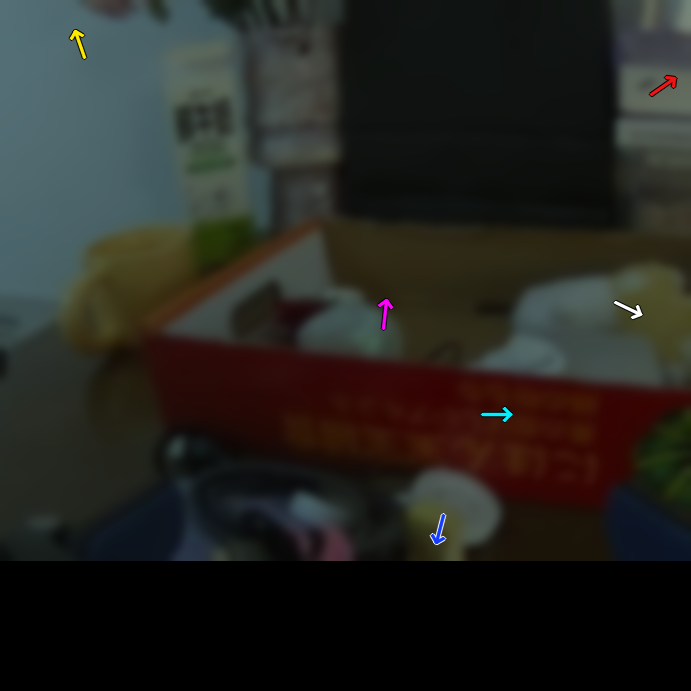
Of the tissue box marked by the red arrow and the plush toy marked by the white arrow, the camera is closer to the plush toy.
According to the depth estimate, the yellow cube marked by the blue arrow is 23.7 centimeters from the camera.
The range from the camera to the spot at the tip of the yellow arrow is 90.6 centimeters.
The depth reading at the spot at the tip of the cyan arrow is 26.9 centimeters.
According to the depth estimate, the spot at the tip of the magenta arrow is 53.4 centimeters from the camera.
